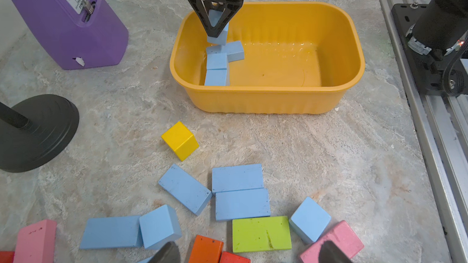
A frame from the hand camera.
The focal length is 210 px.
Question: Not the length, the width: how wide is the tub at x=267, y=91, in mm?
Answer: About 160 mm

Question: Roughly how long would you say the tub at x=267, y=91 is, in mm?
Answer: About 234 mm

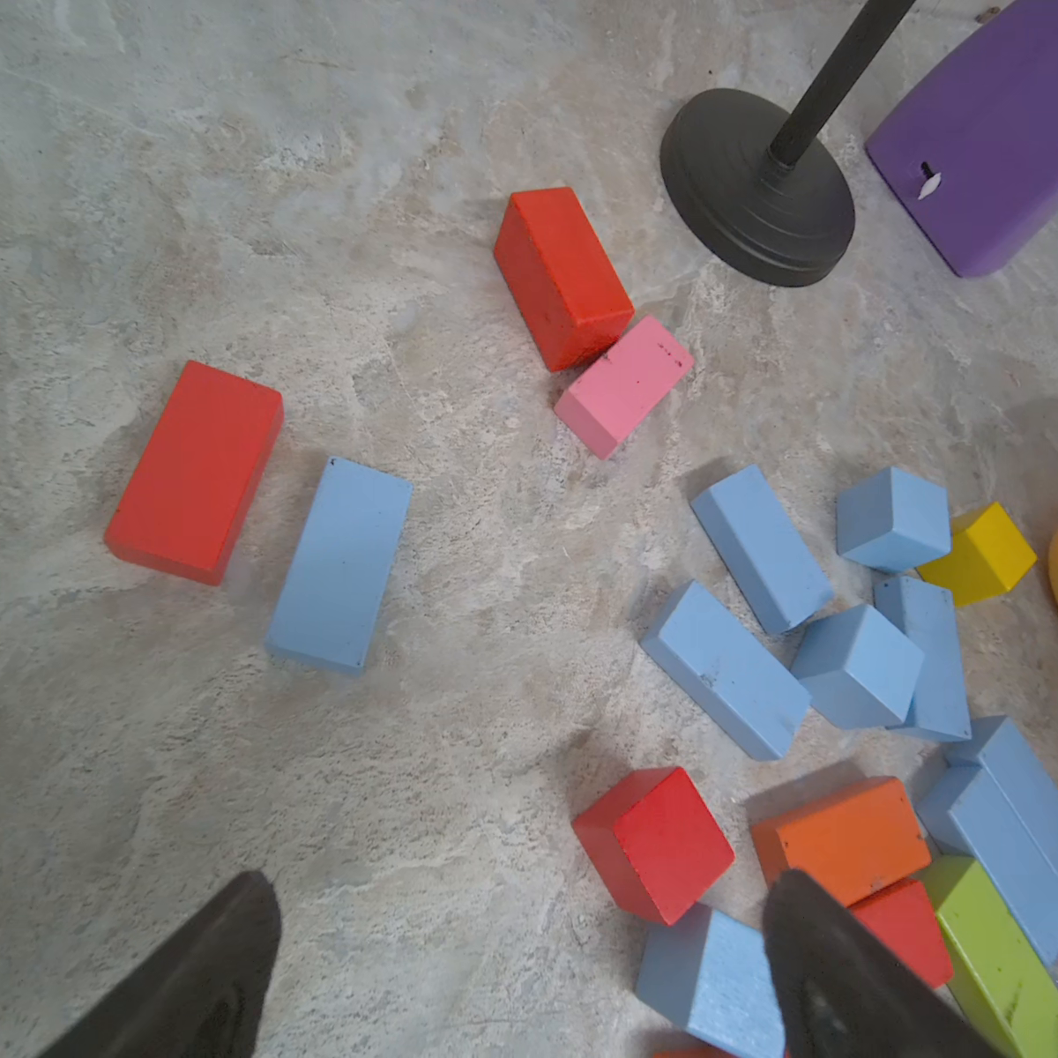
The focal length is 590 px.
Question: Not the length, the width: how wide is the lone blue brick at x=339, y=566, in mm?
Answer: About 28 mm

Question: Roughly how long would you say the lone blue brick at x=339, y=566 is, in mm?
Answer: About 58 mm

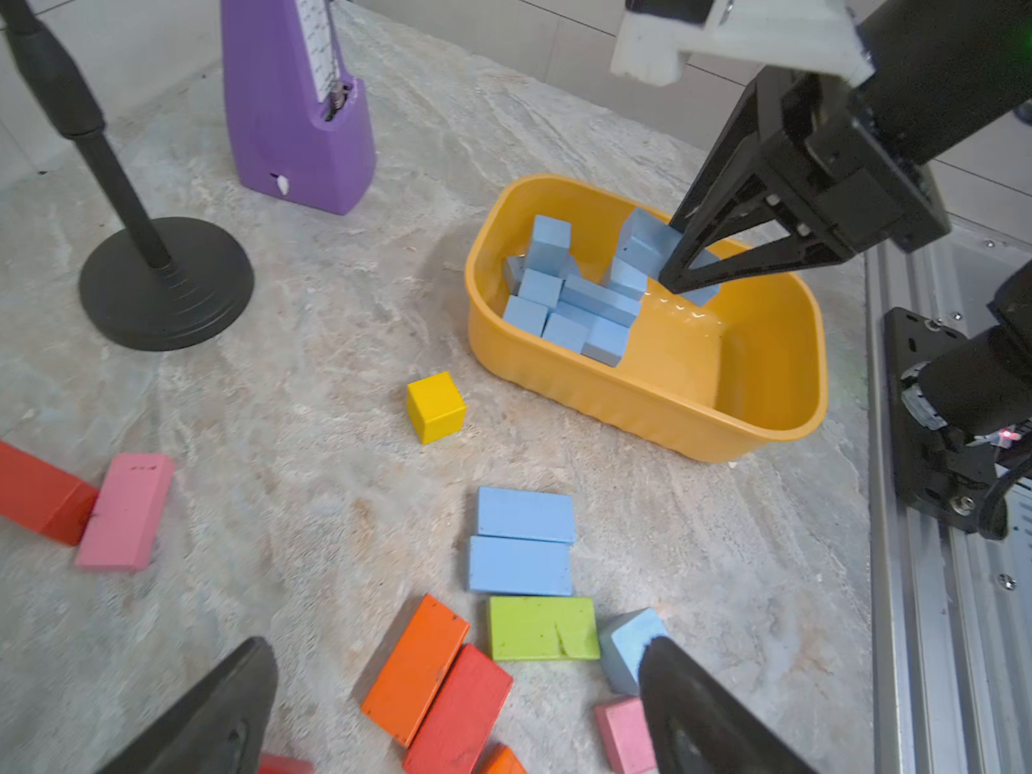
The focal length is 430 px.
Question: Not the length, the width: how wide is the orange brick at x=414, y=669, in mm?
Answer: About 28 mm

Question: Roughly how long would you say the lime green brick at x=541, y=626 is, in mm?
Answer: About 58 mm

